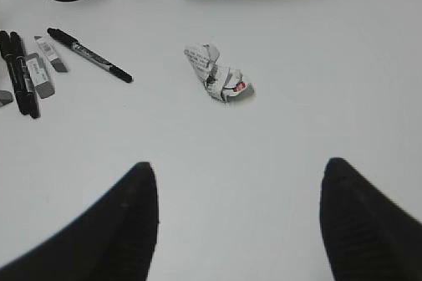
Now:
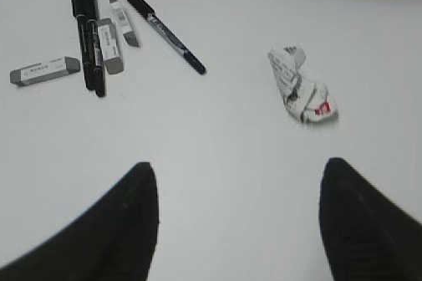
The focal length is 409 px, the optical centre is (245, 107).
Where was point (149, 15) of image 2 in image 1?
[74, 43]
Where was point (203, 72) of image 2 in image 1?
[130, 80]
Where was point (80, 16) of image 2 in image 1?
[8, 55]
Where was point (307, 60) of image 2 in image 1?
[221, 56]
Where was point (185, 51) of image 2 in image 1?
[111, 66]
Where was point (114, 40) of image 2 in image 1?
[43, 69]
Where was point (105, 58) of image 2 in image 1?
[36, 84]
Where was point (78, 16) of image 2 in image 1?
[6, 56]
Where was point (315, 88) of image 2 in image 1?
[230, 73]
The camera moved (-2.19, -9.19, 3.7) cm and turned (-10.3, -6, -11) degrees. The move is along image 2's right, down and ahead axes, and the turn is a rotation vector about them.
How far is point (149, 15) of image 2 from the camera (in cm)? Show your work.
Match in image 1: (74, 43)
Lens distortion: small
Without the rotation = (74, 43) rotated by (10.3, 6, 11) degrees = (137, -60)
Parallax in y = -60 - 15 = -75 px
Pixels from centre = -60 - 107 = -167 px
Depth = (focal length * move down - pixels from centre * move ahead) / parallax = (409 * (-9.19) - (-167) * 3.7) / (-75) = (-3758.71 - (-617.9)) / (-75) = -3140.81 / (-75) = 41.9 cm
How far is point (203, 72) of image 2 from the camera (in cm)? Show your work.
Match in image 1: (130, 80)
Lens distortion: small
Without the rotation = (130, 80) rotated by (10.3, 6, 11) degrees = (186, -12)
Parallax in y = -12 - 72 = -84 px
Pixels from centre = -12 - 107 = -119 px
Depth = (focal length * move down - pixels from centre * move ahead) / parallax = (409 * (-9.19) - (-119) * 3.7) / (-84) = (-3758.71 - (-440.3)) / (-84) = -3318.41 / (-84) = 39.5 cm
